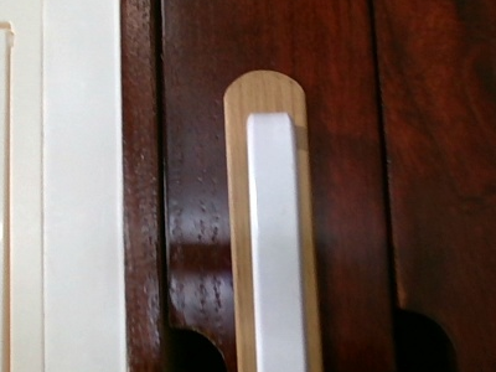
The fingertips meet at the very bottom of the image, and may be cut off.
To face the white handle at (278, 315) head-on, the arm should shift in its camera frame up.
